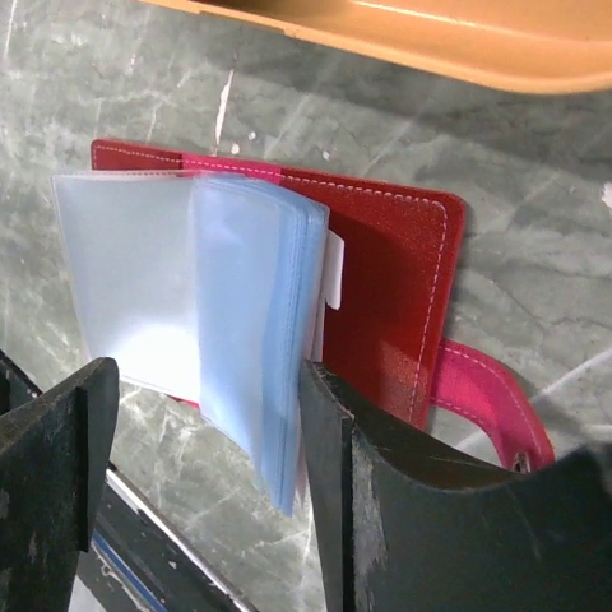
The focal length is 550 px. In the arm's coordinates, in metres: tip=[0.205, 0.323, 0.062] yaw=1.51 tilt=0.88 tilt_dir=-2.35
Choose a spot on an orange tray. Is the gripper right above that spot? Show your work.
Orange tray: pixel (536, 45)
Where the gripper would land: (270, 343)
Gap right in the picture ≈ 0.055 m
Gap up in the picture ≈ 0.081 m
Picture right, in the arm's axes = (cos(yaw), sin(yaw)) = (cos(1.51), sin(1.51)) = (0.061, 0.998)
Picture up, in the arm's axes = (-sin(yaw), cos(yaw)) = (-0.998, 0.061)
Move = gap right * picture right + gap up * picture up = 0.055 * (0.061, 0.998) + 0.081 * (-0.998, 0.061) = (-0.077, 0.060) m
Goal = tip + move = (0.205, 0.323) + (-0.077, 0.060) = (0.128, 0.383) m
Distance to move = sqrt((-0.077)^2 + 0.060^2) = 0.098 m
Lined up (within 0.02 m)? 0.098 >= 0.02, so no
